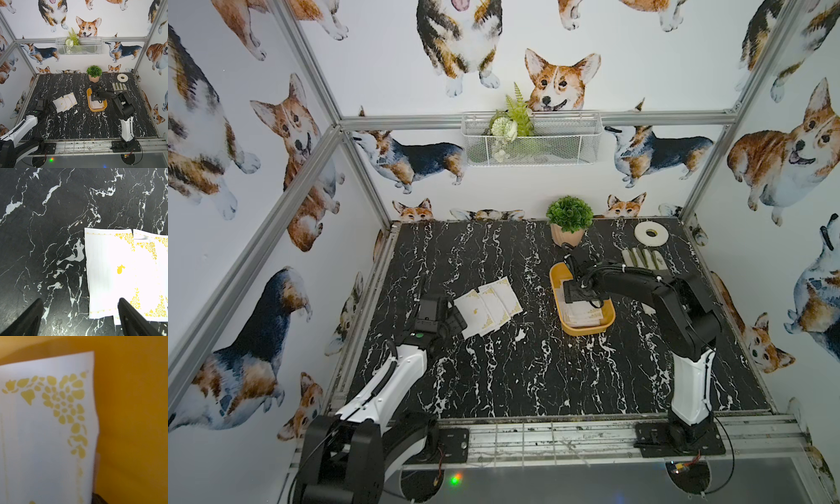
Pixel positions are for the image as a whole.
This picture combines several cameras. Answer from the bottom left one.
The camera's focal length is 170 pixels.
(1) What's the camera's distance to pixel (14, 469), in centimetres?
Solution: 8.8 cm.
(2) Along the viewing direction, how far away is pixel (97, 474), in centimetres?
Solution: 11.1 cm.
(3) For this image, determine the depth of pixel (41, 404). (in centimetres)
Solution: 8.7 cm.
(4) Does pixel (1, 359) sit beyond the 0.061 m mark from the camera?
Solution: Yes.
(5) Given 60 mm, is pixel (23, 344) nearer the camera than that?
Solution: No.
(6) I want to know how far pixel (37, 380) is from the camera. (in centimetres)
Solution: 8.6 cm.
